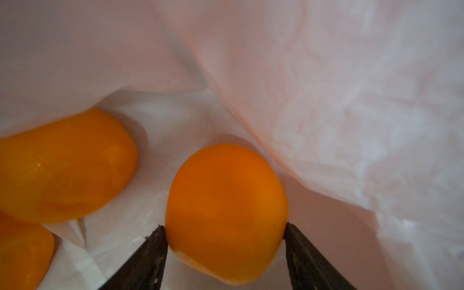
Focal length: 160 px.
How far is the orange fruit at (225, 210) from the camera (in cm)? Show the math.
Actual span ≈ 6.6 cm
Edge pixels: (171, 186), (282, 236)
Span in pixels = √((282 - 171)² + (236 - 186)²) = 122 px
Distance from the camera = focal length × actual span / span in pixels = 160 × 6.6 / 122 = 8.7 cm
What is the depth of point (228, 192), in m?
0.09
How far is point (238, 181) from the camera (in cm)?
8.7
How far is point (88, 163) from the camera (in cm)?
10.1
